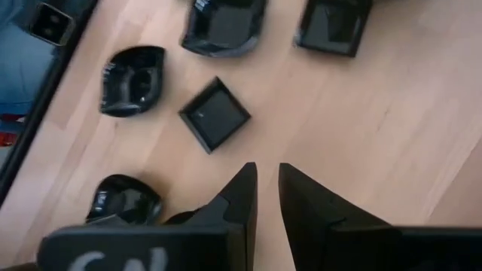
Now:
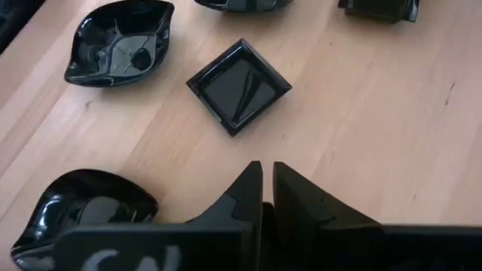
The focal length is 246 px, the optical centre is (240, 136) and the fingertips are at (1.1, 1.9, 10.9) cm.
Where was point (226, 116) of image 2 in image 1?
[207, 136]
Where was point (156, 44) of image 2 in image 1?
[156, 80]
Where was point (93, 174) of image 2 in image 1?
[122, 178]
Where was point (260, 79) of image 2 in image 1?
[231, 107]
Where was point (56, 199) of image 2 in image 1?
[105, 193]
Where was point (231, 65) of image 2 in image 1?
[210, 97]
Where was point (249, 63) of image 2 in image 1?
[223, 95]
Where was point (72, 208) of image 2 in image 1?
[113, 199]
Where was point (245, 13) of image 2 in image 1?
[219, 57]
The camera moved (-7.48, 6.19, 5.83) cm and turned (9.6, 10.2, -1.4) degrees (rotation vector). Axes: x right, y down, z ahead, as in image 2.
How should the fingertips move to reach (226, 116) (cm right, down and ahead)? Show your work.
In image 1: (207, 136)
Lens distortion: small
Without the rotation = (207, 136) rotated by (-9.6, -10.2, 1.4) degrees = (159, 177)
Disparity in x = 159 - 226 = -67 px
Pixels from centre = 159 - 240 = -81 px
Depth = (focal length * move right - pixels from centre * move ahead) / disparity = (246 * (-7.48) - (-81) * 5.83) / (-67) = (-1840.08 - (-472.23)) / (-67) = -1367.85 / (-67) = 20.4 cm
Right of the camera = (x - centre x) * depth / focal length = (226 - 240) * 20.4 / 246 = -1.2 cm
Down from the camera = (y - centre y) * depth / focal length = (116 - 136) * 20.4 / 246 = -1.7 cm
Offset = (right, down, depth) - fingertips = (-1.2, -1.7, 20.4) - (1.1, 1.9, 10.9) = (-2.3, -3.6, 9.5) cm
Is that point where the fingertips would close? no
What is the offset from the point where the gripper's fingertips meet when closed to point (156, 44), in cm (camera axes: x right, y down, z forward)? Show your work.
In image 1: (156, 80)
Lens distortion: small
Without the rotation = (156, 80) rotated by (-9.6, -10.2, 1.4) degrees = (107, 117)
Disparity in y = 117 - 44 = 73 px
Pixels from centre = 117 - 136 = -19 px
Depth = (focal length * move down - pixels from centre * move ahead) / disparity = (246 * 6.19 - (-19) * 5.83) / 73 = (1522.74 - (-110.77)) / 73 = 1633.51 / 73 = 22.4 cm
Right of the camera = (x - centre x) * depth / focal length = (156 - 240) * 22.4 / 246 = -7.6 cm
Down from the camera = (y - centre y) * depth / focal length = (44 - 136) * 22.4 / 246 = -8.4 cm
Offset = (right, down, depth) - fingertips = (-7.6, -8.4, 22.4) - (1.1, 1.9, 10.9) = (-8.7, -10.3, 11.5) cm
Is that point where the fingertips would close? no
